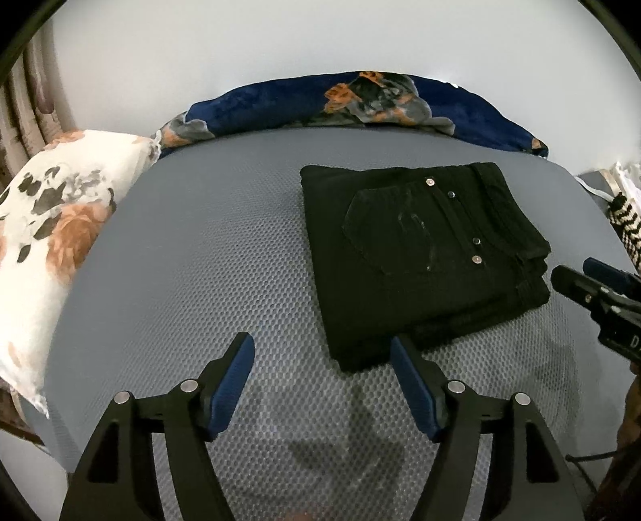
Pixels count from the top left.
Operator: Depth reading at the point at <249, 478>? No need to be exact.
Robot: The point at <249, 478> appears at a camera distance of 5 inches.
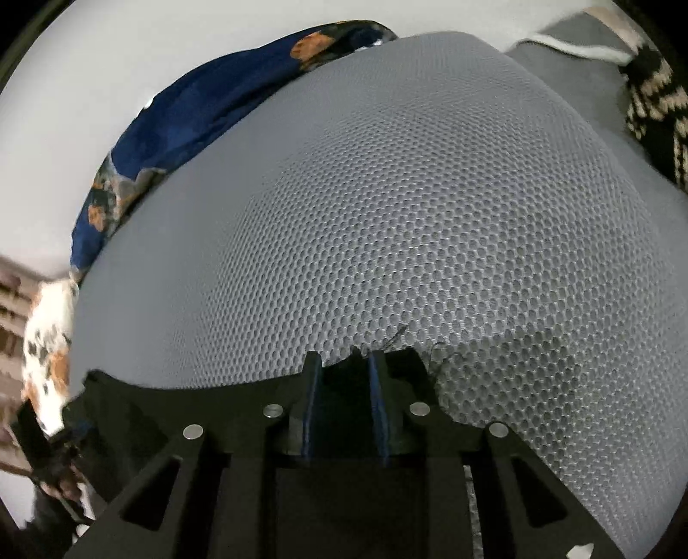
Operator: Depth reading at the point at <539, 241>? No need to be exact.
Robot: The point at <539, 241> appears at a camera distance of 4 inches.
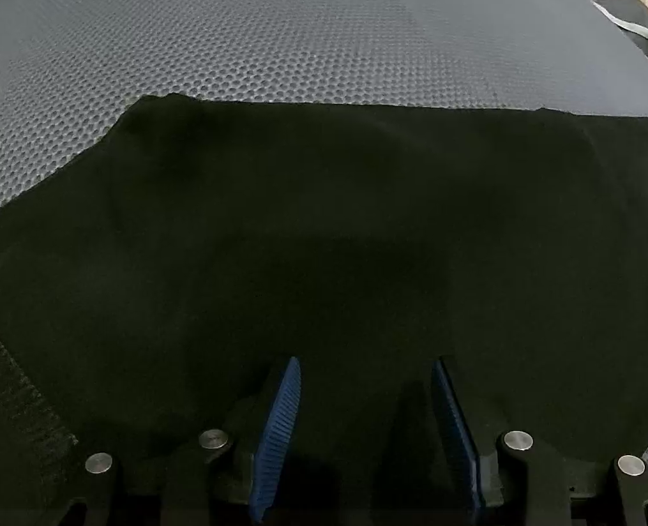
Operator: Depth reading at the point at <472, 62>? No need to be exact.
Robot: The point at <472, 62> appears at a camera distance of 10 inches.
